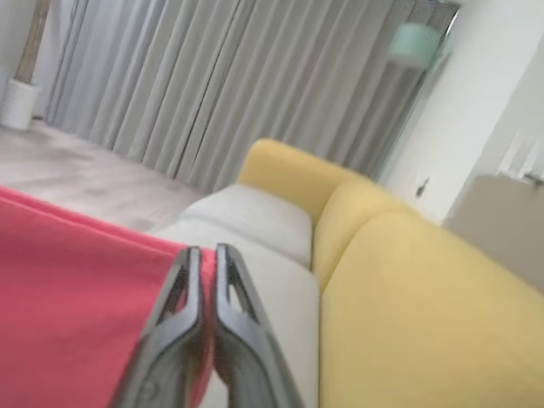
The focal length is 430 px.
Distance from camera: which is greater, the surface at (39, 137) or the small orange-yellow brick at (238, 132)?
Small orange-yellow brick not visible
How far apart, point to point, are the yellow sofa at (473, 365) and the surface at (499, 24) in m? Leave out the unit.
2.08
